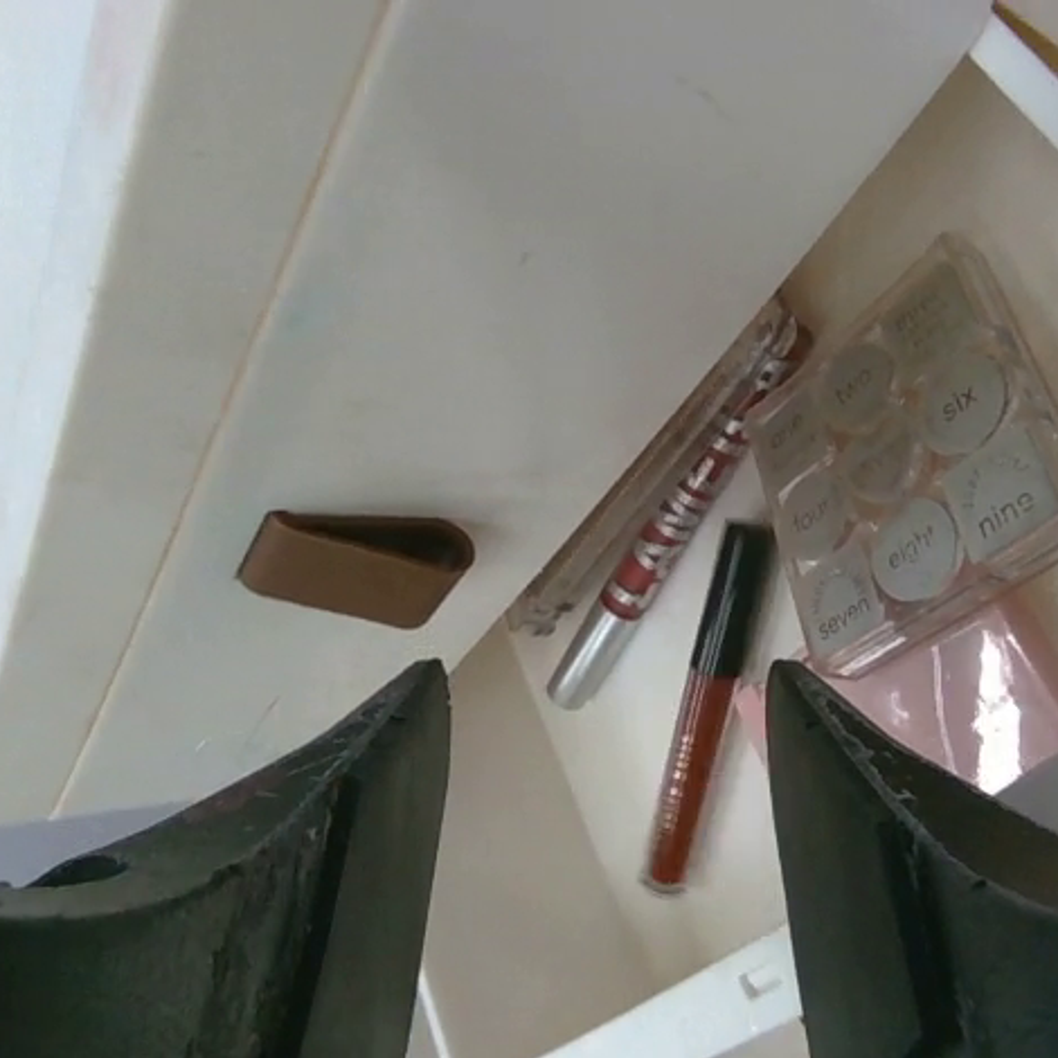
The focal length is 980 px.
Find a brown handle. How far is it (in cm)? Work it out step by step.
Location: (365, 568)
Edges: (255, 535), (455, 581)
Span in the image = √((455 - 255)² + (581 - 535)²) = 205 px
True span ≈ 3.5 cm
Distance from the camera = focal length · true span / span in the image = 980 · 3.5 / 205 = 16.7 cm
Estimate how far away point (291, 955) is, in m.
0.075
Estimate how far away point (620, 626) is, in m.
0.278
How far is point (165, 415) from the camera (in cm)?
13.2
